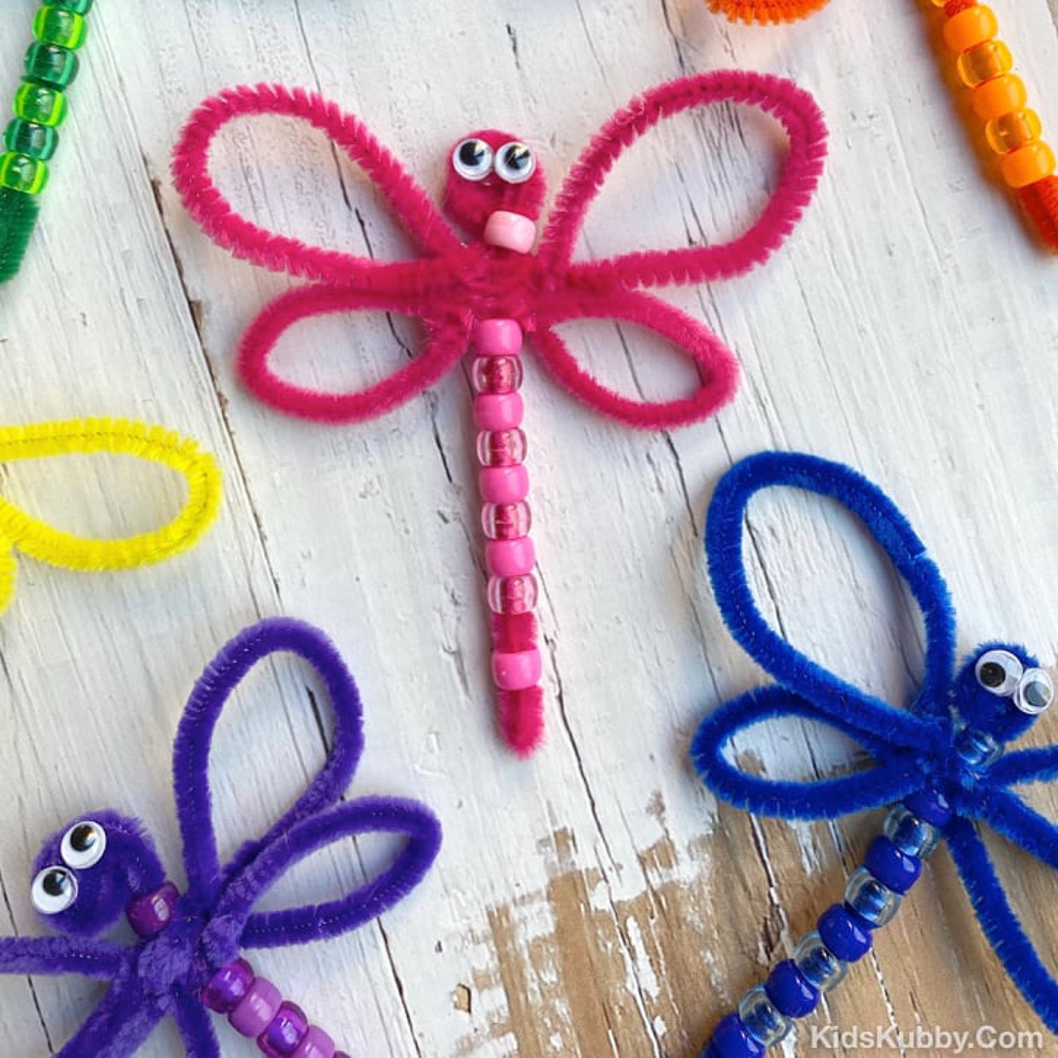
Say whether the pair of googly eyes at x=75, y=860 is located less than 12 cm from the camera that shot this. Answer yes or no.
No
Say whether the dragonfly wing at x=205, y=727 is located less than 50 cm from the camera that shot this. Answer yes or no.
Yes
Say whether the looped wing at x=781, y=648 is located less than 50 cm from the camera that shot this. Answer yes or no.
Yes
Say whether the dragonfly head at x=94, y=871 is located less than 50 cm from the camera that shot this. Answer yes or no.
Yes
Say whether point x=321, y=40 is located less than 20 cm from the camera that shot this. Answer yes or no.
No
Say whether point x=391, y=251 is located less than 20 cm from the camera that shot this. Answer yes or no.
No
